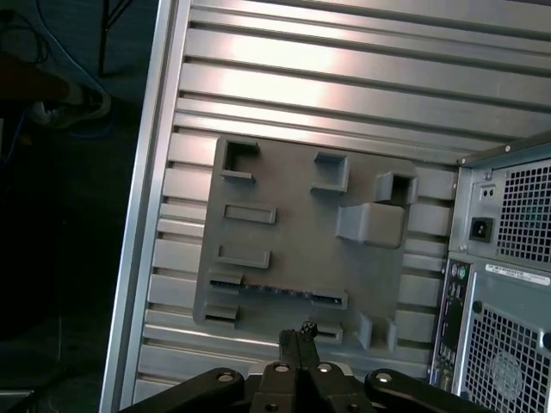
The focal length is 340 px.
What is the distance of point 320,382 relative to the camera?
10.8 centimetres

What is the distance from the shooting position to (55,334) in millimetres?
1199

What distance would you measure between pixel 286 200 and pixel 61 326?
3.956ft

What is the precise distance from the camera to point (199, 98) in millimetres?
383

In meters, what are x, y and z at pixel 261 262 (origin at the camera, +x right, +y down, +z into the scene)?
(-0.014, 0.054, 0.359)

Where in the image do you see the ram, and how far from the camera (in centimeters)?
(275, 290), 35.9 centimeters

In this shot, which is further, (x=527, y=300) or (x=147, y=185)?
(x=147, y=185)

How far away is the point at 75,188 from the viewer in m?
1.218

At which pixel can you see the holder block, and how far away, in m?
(284,223), 0.370 m

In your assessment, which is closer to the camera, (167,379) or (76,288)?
(167,379)

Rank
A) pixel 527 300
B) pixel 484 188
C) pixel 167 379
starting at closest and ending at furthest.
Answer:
pixel 527 300
pixel 484 188
pixel 167 379

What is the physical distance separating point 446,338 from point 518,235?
0.129 meters

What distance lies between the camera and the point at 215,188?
372 millimetres

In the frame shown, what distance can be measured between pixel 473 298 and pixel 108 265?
3.876 feet

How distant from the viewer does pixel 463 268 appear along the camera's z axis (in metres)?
0.334

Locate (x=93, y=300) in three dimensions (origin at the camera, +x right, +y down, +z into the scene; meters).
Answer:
(-0.639, 0.317, 1.196)

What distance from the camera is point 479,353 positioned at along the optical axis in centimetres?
28.9

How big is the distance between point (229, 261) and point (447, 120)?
0.930 feet

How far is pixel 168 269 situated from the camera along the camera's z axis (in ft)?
1.250
